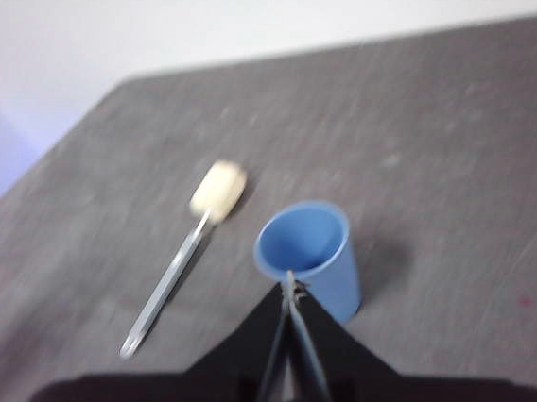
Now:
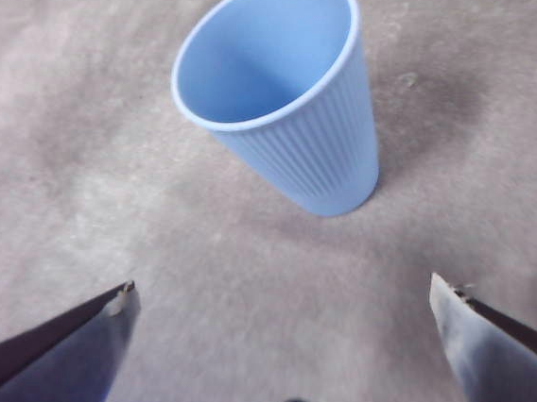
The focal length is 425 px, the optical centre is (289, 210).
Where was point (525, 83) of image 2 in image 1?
[432, 246]
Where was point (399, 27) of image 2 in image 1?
[361, 213]
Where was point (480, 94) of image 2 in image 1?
[410, 252]
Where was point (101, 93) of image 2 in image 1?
[166, 250]
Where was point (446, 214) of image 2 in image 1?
[399, 319]
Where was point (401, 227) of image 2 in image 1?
[376, 328]
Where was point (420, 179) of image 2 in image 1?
[383, 300]
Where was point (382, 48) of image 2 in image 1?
[353, 225]
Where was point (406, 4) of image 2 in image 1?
[364, 200]
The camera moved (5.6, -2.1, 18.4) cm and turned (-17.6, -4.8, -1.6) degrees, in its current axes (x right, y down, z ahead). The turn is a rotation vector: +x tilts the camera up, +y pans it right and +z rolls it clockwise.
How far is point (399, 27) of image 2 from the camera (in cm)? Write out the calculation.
In image 1: (361, 213)
Lens distortion: small
Without the rotation = (361, 213) rotated by (17.6, 4.8, 1.6) degrees = (405, 80)
Disparity in y = 80 − 27 = 53 px
Pixels from centre = 80 − 210 = -130 px
Depth = (focal length × move down − pixels from centre × move ahead) / disparity = (425 × (-2.1) − (-130) × 18.4) / 53 = (-892.5 − (-2392)) / 53 = 1499.5 / 53 = 28.3 cm
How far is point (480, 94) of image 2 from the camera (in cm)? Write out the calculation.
In image 1: (410, 252)
Lens distortion: small
Without the rotation = (410, 252) rotated by (17.6, 4.8, 1.6) degrees = (453, 123)
Disparity in y = 123 − 94 = 29 px
Pixels from centre = 123 − 210 = -87 px
Depth = (focal length × move down − pixels from centre × move ahead) / disparity = (425 × (-2.1) − (-87) × 18.4) / 29 = (-892.5 − (-1600.8)) / 29 = 708.3 / 29 = 24.4 cm
